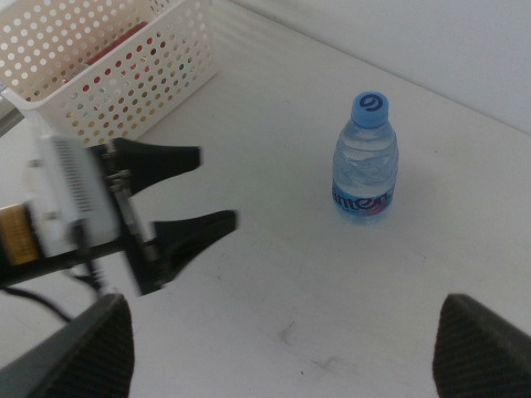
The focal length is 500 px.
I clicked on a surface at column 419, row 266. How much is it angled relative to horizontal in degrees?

Approximately 0°.

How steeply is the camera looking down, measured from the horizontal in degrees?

Approximately 56°.

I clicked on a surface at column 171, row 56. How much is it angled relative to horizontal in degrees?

Approximately 87°.

